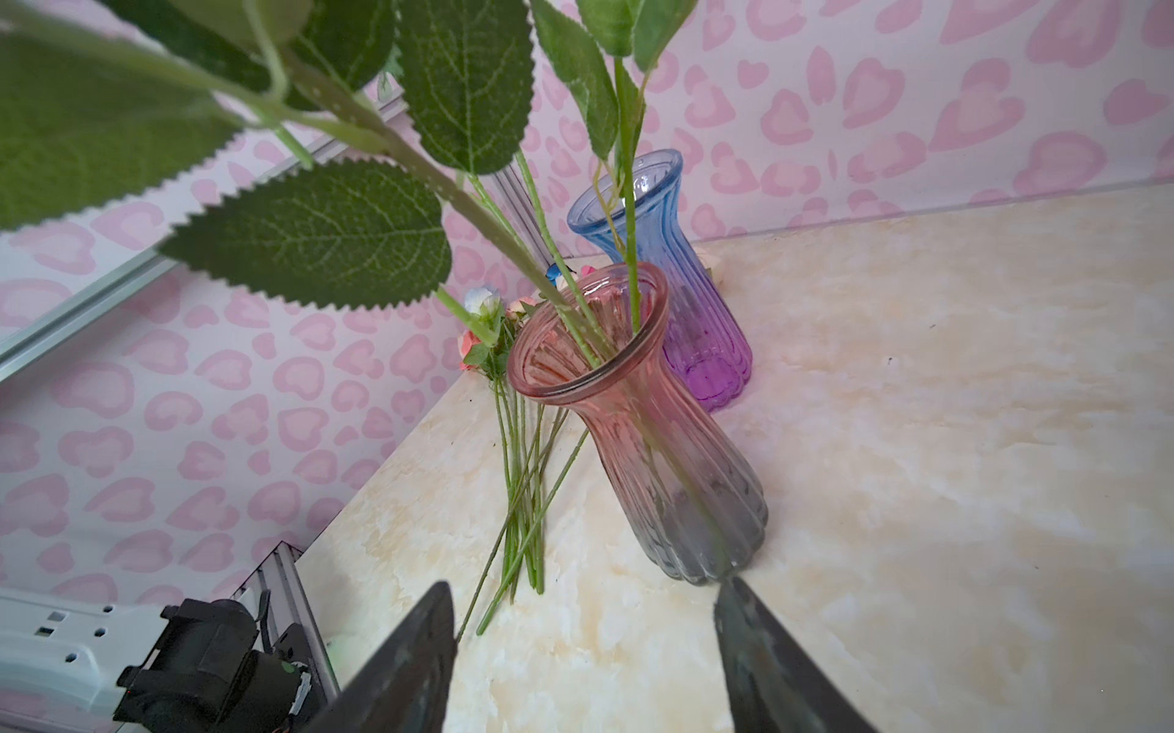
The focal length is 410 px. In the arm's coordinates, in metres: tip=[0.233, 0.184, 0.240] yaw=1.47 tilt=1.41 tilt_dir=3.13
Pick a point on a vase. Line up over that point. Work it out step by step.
Vase: at (686, 487)
Where the gripper would land: below the picture
Error right in the picture ≈ 0.000 m
Error up in the picture ≈ 0.119 m
Picture right, in the arm's axes = (cos(yaw), sin(yaw)) = (cos(1.47), sin(1.47)) = (0.101, 0.995)
Picture up, in the arm's axes = (-sin(yaw), cos(yaw)) = (-0.995, 0.101)
Move = error right × picture right + error up × picture up = 0.000 × (0.101, 0.995) + 0.119 × (-0.995, 0.101) = (-0.118, 0.012) m
Goal = tip + move = (0.233, 0.184) + (-0.118, 0.012) = (0.115, 0.196) m
Distance to move = √((-0.118)² + 0.012²) = 0.119 m
Lined up before the move (within 0.02 m)? 0.119 ≥ 0.02, so no
